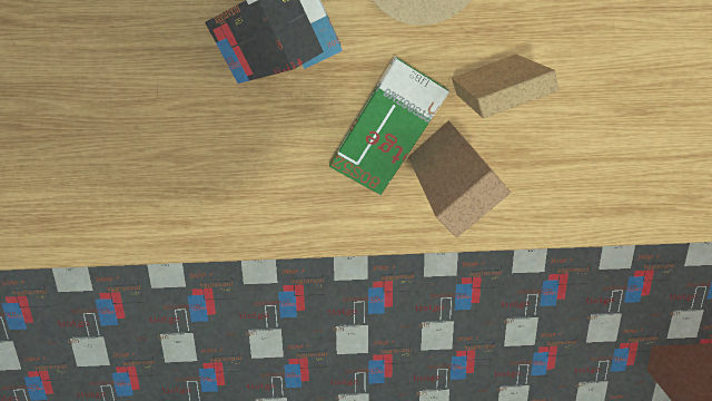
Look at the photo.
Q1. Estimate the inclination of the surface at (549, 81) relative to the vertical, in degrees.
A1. Roughly 90°

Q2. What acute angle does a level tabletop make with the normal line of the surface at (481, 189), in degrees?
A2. Roughly 89°

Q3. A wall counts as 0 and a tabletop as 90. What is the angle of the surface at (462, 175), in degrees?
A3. Roughly 0°

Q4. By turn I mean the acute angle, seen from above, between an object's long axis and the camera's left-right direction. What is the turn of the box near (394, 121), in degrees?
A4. Roughly 59°

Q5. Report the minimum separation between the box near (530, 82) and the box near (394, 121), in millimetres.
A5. Roughly 6 millimeters

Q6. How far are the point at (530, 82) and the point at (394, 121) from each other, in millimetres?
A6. Roughly 115 millimeters

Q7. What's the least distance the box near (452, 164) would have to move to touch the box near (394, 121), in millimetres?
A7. Roughly 5 millimeters

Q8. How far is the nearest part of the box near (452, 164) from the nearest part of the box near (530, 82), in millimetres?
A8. Roughly 22 millimeters

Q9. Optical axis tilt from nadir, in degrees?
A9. Roughly 23°

